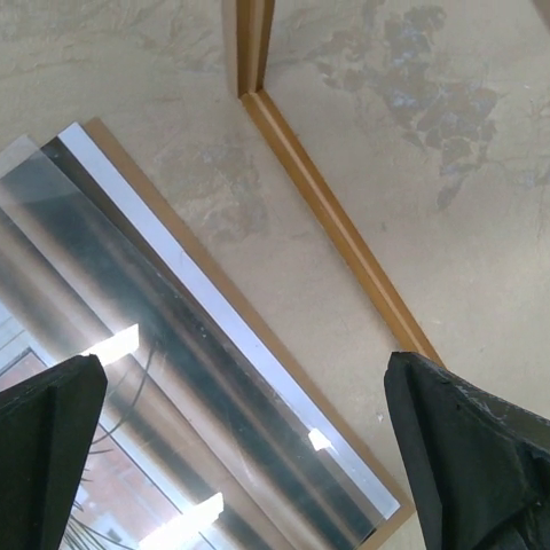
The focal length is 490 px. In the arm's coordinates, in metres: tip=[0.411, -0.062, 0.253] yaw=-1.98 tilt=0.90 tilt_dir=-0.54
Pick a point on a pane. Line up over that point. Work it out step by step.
Pane: pixel (23, 287)
Going straight down, the gripper lands at: (211, 329)
Error right in the picture ≈ -0.134 m
Error up in the picture ≈ 0.031 m
Picture right, in the arm's axes = (cos(yaw), sin(yaw)) = (cos(-1.98), sin(-1.98)) = (-0.398, -0.917)
Picture up, in the arm's axes = (-sin(yaw), cos(yaw)) = (0.917, -0.398)
Move = error right × picture right + error up × picture up = -0.134 × (-0.398, -0.917) + 0.031 × (0.917, -0.398) = (0.082, 0.111) m
Target = tip + move = (0.411, -0.062) + (0.082, 0.111) = (0.493, 0.049) m
Distance to move = √(0.082² + 0.111²) = 0.138 m
Lined up before moving (within 0.02 m)? 0.138 ≥ 0.02, so no
